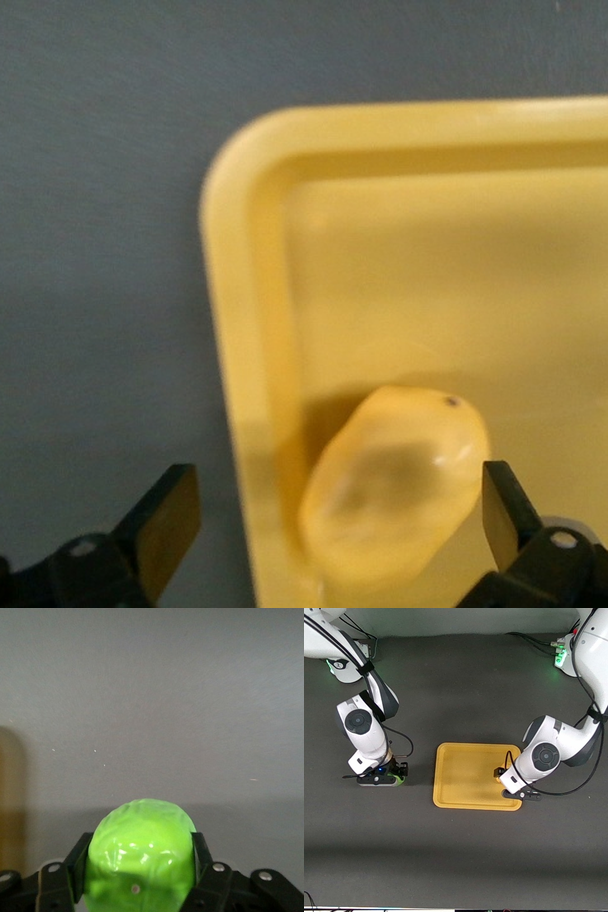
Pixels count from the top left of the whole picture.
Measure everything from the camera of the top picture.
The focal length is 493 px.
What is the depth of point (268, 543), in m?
0.208
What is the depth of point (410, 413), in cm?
18.1
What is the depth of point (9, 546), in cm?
22.8
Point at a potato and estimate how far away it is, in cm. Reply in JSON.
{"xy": [395, 480], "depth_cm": 17.8}
